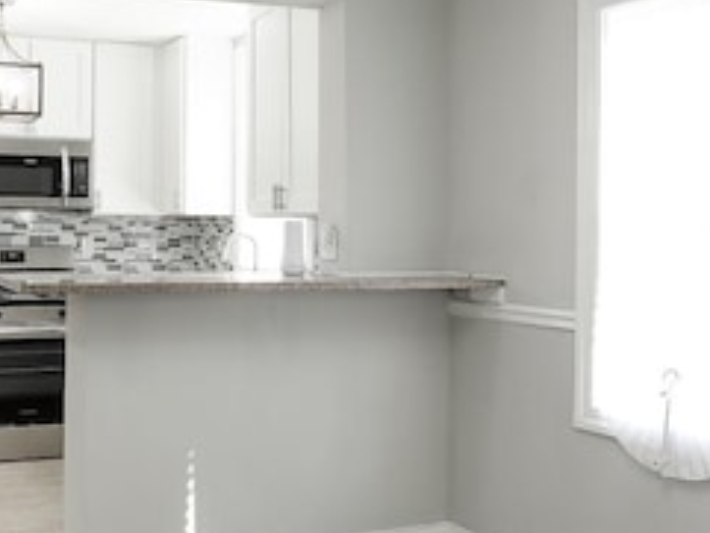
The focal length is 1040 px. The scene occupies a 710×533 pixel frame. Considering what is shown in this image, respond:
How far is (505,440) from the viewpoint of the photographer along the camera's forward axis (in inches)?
162

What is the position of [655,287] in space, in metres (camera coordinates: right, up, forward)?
(0.94, -0.06, 3.39)

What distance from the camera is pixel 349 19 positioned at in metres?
4.23

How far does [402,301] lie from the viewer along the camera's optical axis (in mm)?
4315

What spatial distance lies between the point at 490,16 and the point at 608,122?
827 millimetres

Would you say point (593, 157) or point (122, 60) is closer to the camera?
point (593, 157)

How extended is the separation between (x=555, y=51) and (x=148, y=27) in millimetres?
2951

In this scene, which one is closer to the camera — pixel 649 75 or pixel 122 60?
pixel 649 75

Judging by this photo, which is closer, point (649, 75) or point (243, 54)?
point (649, 75)

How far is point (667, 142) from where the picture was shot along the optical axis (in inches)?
132

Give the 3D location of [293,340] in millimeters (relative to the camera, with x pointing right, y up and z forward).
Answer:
(-253, -288, 4090)

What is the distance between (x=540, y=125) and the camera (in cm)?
389

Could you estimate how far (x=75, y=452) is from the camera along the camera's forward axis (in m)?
3.75

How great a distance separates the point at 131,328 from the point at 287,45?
163 cm

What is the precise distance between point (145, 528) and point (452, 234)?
1.73 meters

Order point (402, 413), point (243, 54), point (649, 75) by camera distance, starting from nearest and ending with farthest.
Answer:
point (649, 75)
point (402, 413)
point (243, 54)

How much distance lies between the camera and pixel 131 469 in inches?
149

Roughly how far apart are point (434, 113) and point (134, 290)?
1571 millimetres

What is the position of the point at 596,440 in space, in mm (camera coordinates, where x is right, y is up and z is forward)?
(813, -591, 3663)

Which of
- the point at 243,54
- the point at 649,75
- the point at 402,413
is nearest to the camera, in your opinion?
the point at 649,75

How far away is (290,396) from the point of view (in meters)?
4.09

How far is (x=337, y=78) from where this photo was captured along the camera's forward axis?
13.9ft

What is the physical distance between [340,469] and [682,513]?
138 cm
